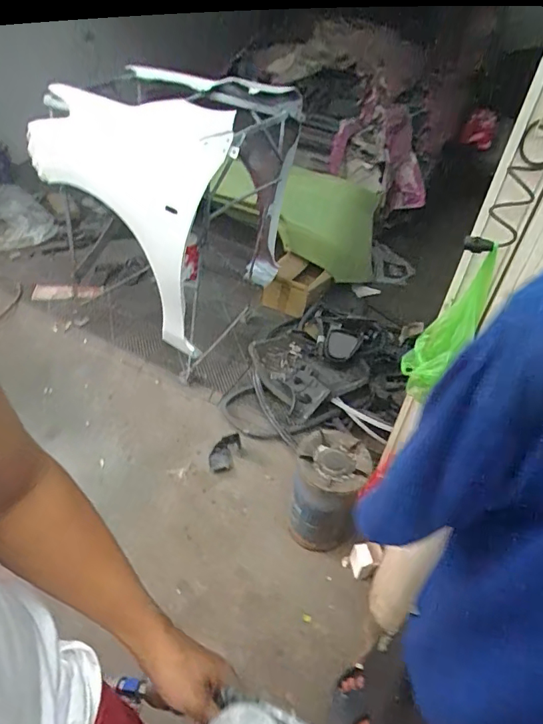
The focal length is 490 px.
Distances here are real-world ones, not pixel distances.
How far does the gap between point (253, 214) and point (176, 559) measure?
161.8cm

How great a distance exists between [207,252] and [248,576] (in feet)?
4.675

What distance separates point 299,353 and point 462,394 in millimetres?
1667

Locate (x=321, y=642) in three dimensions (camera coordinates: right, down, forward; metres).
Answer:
(0.139, 0.788, 1.376)

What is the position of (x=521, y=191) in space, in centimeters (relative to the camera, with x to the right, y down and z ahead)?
(48.3, -32.9, 94.7)

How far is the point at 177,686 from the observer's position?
50.2 centimetres

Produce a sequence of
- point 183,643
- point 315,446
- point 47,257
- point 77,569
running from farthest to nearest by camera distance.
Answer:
point 47,257 → point 315,446 → point 183,643 → point 77,569

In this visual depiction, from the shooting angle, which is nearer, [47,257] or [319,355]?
[319,355]

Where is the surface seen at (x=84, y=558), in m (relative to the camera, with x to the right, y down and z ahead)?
(-0.183, 0.193, 0.481)

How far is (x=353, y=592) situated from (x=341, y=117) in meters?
2.241

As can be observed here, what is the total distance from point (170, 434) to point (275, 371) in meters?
0.544

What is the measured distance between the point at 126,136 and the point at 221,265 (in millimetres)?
876

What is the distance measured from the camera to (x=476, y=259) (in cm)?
110.5

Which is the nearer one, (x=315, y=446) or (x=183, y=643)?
(x=183, y=643)

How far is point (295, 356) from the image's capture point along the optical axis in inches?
83.49

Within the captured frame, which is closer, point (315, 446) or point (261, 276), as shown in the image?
point (315, 446)

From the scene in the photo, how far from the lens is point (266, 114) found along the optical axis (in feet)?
5.631

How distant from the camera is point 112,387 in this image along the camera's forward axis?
199.9 cm

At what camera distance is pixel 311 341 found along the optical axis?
211.5 centimetres

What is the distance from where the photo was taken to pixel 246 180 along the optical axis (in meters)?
2.231

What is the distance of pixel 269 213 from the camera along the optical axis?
1994mm

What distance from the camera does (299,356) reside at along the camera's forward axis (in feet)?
6.944

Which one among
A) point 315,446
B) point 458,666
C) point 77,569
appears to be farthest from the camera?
point 315,446
